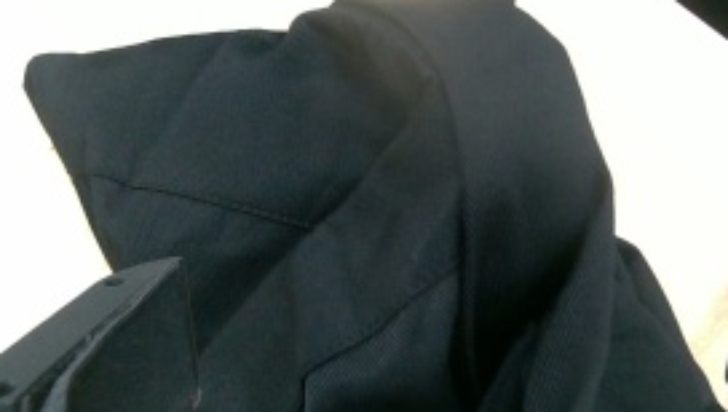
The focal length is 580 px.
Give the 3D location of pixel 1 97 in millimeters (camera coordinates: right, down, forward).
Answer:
(-135, -40, 229)

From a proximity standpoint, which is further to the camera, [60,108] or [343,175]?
[60,108]

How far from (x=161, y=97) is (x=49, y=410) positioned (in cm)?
14.0

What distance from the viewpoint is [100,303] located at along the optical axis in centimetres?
7.7

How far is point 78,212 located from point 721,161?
0.923 feet

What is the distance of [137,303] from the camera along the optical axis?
0.251 feet

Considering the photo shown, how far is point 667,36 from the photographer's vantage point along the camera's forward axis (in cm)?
31.5

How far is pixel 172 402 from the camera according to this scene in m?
0.09

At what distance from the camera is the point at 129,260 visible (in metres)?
0.16

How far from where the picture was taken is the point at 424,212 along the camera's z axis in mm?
114

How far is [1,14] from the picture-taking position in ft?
0.82

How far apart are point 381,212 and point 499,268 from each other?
27mm

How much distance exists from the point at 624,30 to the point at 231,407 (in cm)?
28.2

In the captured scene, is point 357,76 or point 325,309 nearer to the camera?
point 325,309

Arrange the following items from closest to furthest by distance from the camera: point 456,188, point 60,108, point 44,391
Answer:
point 44,391 → point 456,188 → point 60,108

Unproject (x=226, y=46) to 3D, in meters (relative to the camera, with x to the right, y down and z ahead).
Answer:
(-0.043, -0.051, 0.192)

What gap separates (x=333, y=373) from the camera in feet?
0.38

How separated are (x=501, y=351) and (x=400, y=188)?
42 mm

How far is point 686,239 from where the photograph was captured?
0.24 metres

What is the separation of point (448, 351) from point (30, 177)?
17.1 centimetres

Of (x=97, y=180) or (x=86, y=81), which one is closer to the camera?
(x=97, y=180)

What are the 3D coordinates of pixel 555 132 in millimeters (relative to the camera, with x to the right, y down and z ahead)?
(40, -15, 120)

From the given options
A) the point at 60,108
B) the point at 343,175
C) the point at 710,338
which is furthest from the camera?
the point at 710,338
